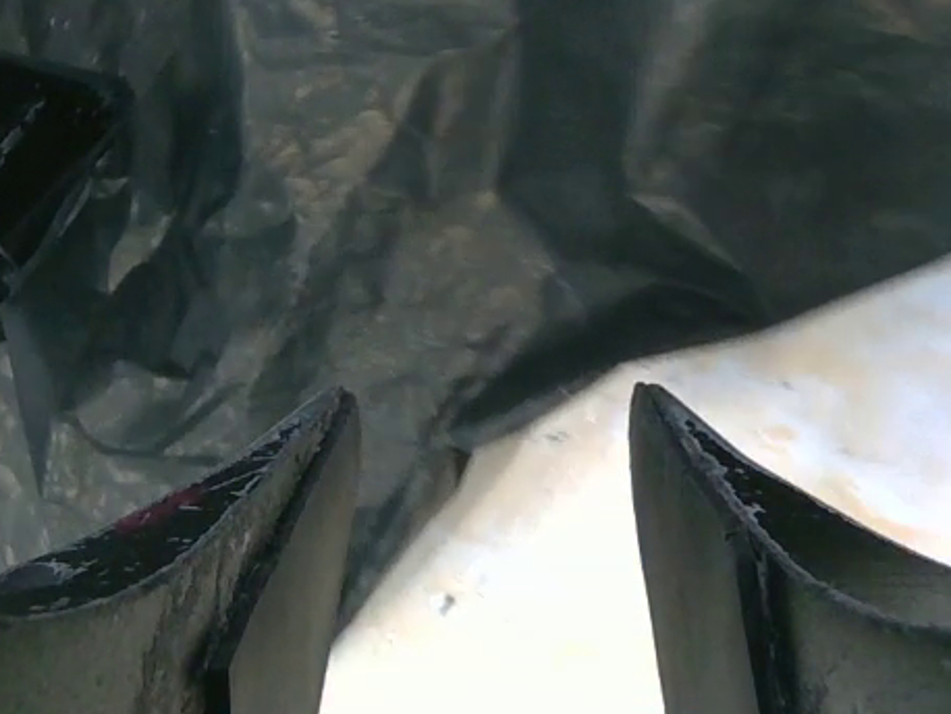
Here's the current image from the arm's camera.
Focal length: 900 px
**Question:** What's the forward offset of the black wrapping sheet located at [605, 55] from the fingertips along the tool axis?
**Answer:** About 6.8 cm

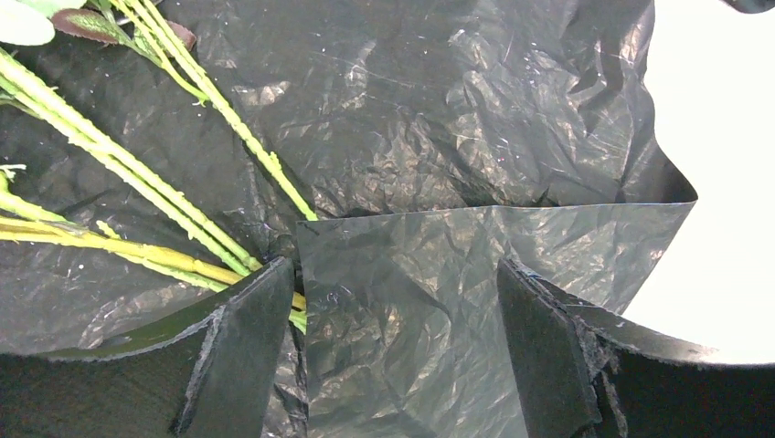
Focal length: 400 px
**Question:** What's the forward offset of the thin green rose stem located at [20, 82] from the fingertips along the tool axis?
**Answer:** About 6.6 cm

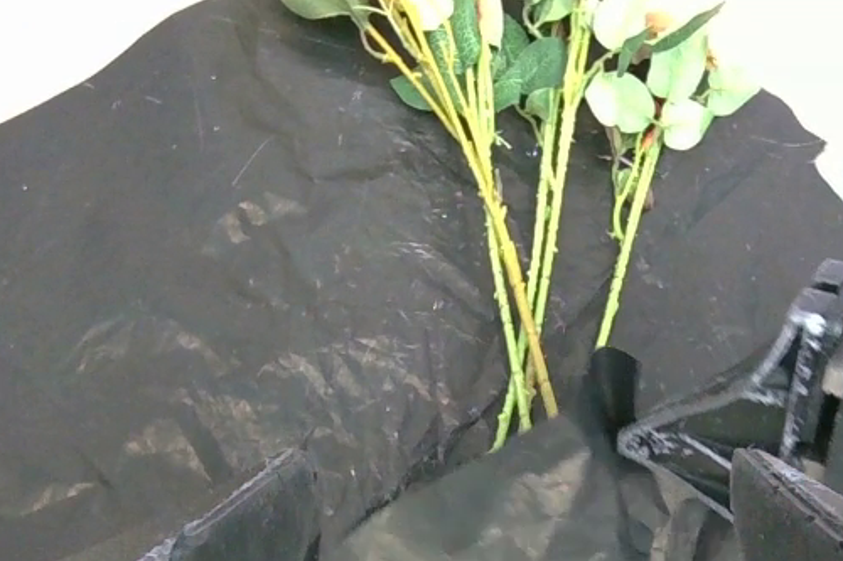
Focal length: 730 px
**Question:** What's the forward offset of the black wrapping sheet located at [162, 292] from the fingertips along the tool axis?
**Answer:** About 16.5 cm

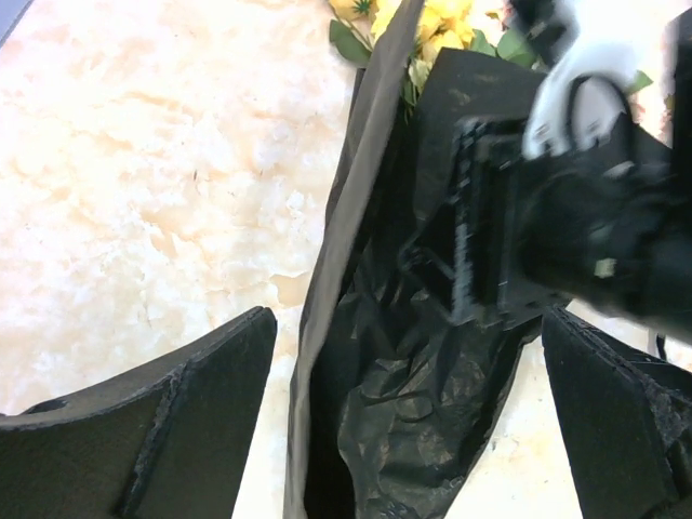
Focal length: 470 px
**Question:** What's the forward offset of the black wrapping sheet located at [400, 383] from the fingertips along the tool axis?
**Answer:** About 6.7 cm

